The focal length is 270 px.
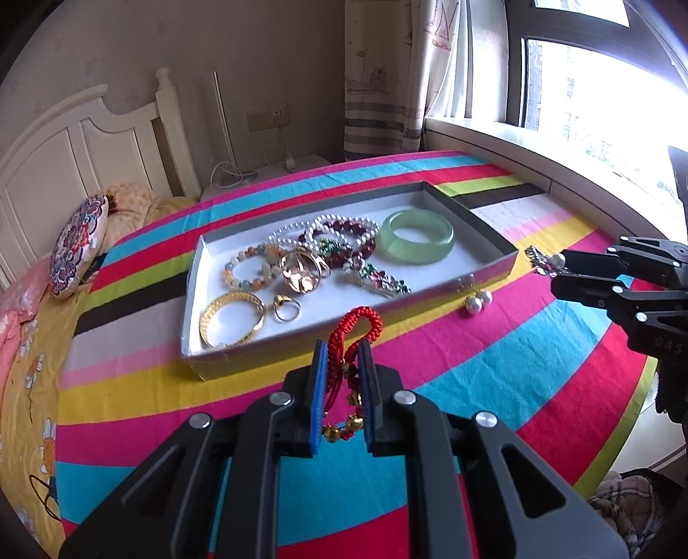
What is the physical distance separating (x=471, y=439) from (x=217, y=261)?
289 mm

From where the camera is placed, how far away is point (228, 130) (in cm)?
81.9

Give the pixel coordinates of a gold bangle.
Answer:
(232, 318)

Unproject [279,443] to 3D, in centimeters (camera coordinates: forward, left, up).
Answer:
(6.4, 1.8, -4.5)

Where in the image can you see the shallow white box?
(452, 269)

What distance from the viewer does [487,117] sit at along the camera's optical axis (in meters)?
0.697

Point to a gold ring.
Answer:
[286,308]

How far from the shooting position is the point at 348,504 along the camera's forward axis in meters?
0.110

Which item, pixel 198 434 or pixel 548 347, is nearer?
pixel 198 434

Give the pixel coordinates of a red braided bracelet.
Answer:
(357, 325)

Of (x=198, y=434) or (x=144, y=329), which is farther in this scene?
(x=144, y=329)

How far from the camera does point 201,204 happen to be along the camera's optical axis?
0.422 metres

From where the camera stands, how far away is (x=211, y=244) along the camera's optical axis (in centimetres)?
27.8

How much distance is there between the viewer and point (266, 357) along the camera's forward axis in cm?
17.5

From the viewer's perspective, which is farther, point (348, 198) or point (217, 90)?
point (217, 90)

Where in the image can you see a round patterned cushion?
[78, 245]

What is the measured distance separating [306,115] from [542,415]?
1180 mm

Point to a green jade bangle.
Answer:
[416,234]

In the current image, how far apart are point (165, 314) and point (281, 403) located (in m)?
0.224

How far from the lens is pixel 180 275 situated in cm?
27.2

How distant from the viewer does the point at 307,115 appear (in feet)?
3.118

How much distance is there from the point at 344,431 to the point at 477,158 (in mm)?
629

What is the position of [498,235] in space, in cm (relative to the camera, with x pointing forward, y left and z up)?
(22.9, -15.3, 4.7)
